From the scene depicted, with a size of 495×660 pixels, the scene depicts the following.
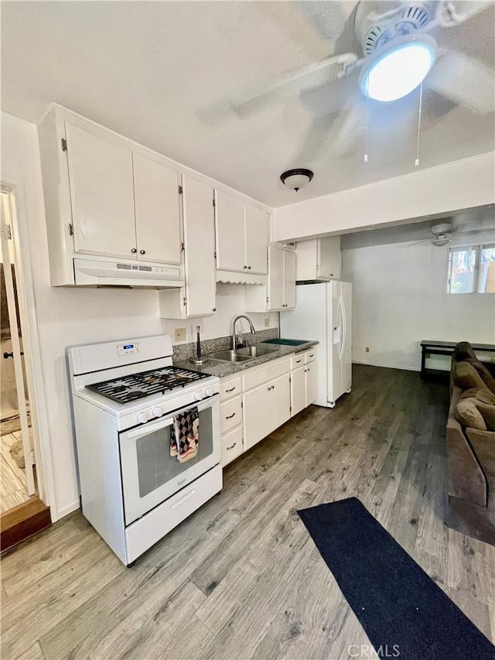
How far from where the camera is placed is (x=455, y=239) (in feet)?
16.1

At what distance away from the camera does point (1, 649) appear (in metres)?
1.20

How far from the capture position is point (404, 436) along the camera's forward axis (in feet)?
9.66

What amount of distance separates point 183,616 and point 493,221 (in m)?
6.00

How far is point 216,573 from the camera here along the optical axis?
4.98 ft

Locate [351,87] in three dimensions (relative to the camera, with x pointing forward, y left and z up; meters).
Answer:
(1.40, -0.52, 1.21)

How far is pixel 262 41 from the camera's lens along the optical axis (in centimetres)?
116

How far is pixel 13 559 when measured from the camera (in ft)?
5.32

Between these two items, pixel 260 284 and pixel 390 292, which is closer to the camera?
pixel 260 284

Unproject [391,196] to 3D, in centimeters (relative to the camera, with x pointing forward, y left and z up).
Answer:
(247, -127, 118)

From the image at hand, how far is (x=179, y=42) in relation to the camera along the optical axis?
116 cm

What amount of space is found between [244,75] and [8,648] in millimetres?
2770

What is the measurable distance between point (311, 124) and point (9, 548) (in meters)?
3.11

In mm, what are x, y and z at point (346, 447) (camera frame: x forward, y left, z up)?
(2750, -972, -1150)

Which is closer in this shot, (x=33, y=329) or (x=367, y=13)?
(x=367, y=13)

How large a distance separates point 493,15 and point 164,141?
1.71 meters

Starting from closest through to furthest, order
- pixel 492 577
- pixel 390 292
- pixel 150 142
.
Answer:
pixel 492 577
pixel 150 142
pixel 390 292

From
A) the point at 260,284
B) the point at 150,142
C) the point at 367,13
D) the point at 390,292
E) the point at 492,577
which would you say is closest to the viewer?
the point at 367,13

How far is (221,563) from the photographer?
5.16 ft

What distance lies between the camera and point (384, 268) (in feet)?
18.6

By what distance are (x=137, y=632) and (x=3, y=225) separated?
2.27 meters

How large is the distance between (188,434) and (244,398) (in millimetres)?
763

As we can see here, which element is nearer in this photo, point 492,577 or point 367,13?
point 367,13
